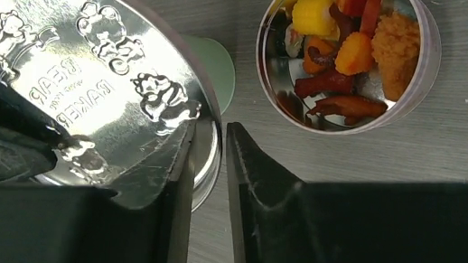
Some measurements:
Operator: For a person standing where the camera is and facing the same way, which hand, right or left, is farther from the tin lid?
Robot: right
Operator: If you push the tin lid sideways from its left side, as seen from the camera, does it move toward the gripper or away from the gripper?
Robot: toward the gripper
